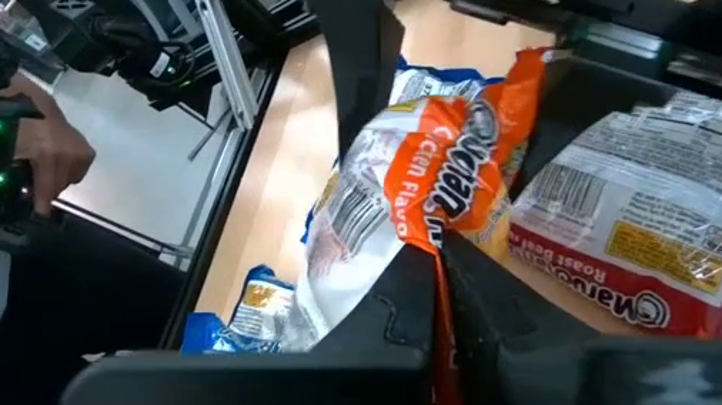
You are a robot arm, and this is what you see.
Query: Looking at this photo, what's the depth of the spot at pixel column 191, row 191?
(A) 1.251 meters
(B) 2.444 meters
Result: (B) 2.444 meters
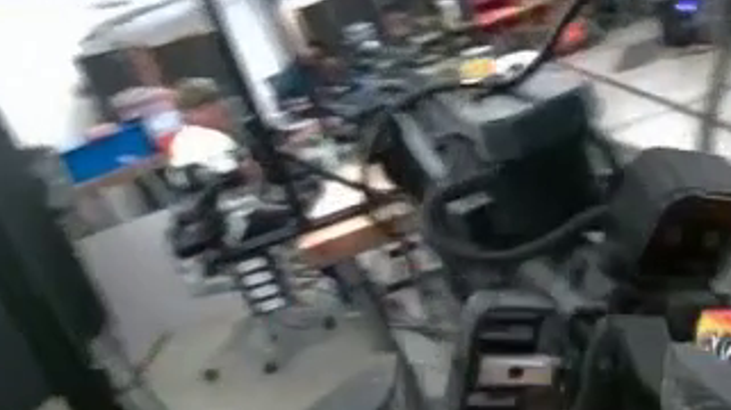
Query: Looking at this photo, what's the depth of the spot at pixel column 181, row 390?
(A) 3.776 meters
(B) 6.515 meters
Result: (A) 3.776 meters
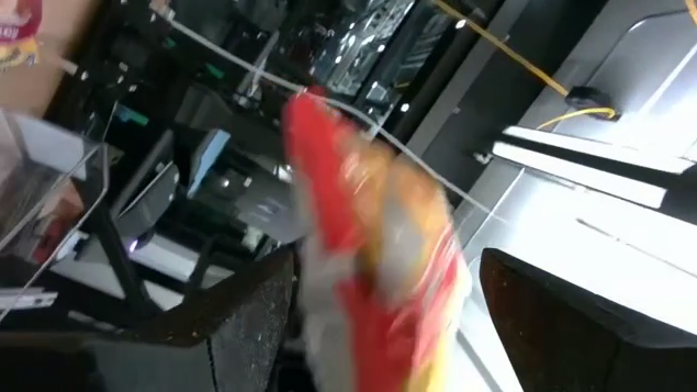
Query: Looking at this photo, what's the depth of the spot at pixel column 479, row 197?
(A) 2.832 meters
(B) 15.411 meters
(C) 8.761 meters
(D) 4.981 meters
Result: (A) 2.832 meters
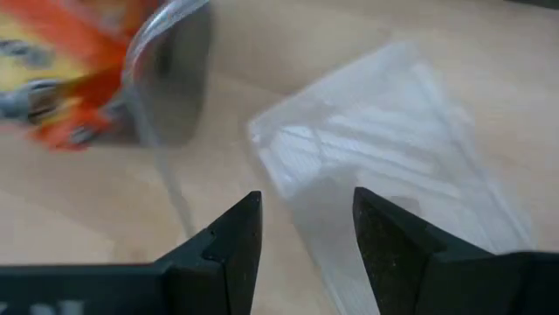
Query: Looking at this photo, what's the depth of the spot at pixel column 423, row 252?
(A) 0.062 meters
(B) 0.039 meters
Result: (A) 0.062 meters
